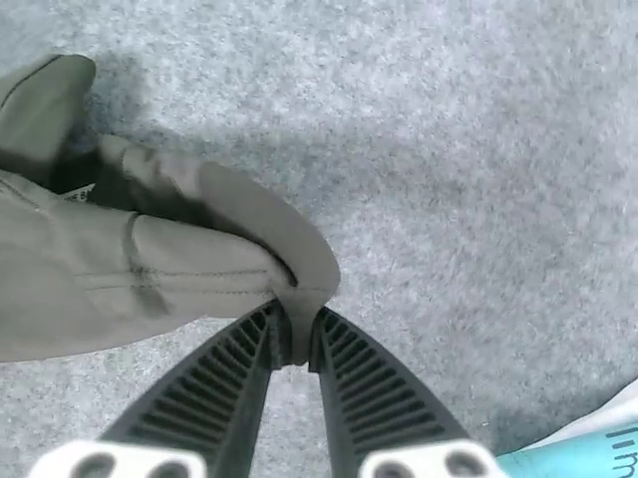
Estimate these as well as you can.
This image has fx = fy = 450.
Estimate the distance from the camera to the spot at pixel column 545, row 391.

0.271 m

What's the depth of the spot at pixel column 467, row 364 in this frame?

0.263 m

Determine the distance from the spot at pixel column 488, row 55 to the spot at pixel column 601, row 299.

0.157 m

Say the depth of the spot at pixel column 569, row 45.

0.249 m

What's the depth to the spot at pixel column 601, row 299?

0.268 m

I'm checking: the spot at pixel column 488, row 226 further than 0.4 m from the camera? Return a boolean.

false

